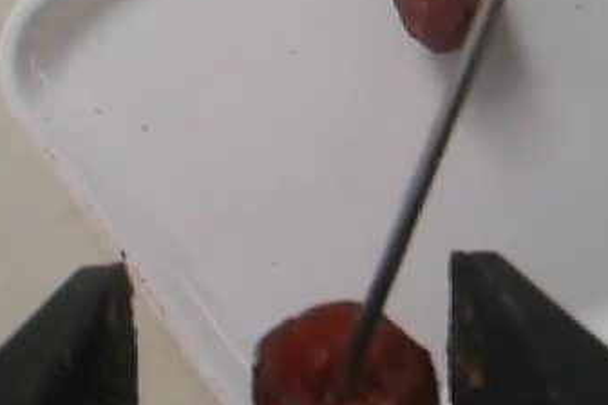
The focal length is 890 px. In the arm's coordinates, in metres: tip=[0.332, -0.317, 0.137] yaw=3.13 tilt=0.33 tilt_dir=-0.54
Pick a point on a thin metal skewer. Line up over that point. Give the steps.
Thin metal skewer: at (446, 118)
Where the gripper would land: (280, 343)
Offset right in the picture ≈ 0.008 m
Offset up in the picture ≈ 0.003 m
Picture right, in the arm's axes = (cos(yaw), sin(yaw)) = (cos(3.13), sin(3.13)) = (-1.000, 0.012)
Picture up, in the arm's axes = (-sin(yaw), cos(yaw)) = (-0.012, -1.000)
Move = offset right × picture right + offset up × picture up = 0.008 × (-1.000, 0.012) + 0.003 × (-0.012, -1.000) = (-0.008, -0.003) m
Target = tip + move = (0.332, -0.317) + (-0.008, -0.003) = (0.324, -0.320) m
Length of the move = √((-0.008)² + (-0.003)²) = 0.009 m
Lined up before moving (within 0.02 m)? 0.009 < 0.02, so yes
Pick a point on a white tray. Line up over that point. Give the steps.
White tray: at (218, 75)
Where the gripper would land: (280, 343)
Offset right in the picture ≈ -0.061 m
Offset up in the picture ≈ 0.011 m
Picture right, in the arm's axes = (cos(yaw), sin(yaw)) = (cos(3.13), sin(3.13)) = (-1.000, 0.012)
Picture up, in the arm's axes = (-sin(yaw), cos(yaw)) = (-0.012, -1.000)
Move = offset right × picture right + offset up × picture up = -0.061 × (-1.000, 0.012) + 0.011 × (-0.012, -1.000) = (0.061, -0.012) m
Target = tip + move = (0.332, -0.317) + (0.061, -0.012) = (0.393, -0.329) m
Length of the move = √(0.061² + (-0.012)²) = 0.062 m
Lined up before moving (within 0.02 m)? 0.062 ≥ 0.02, so no
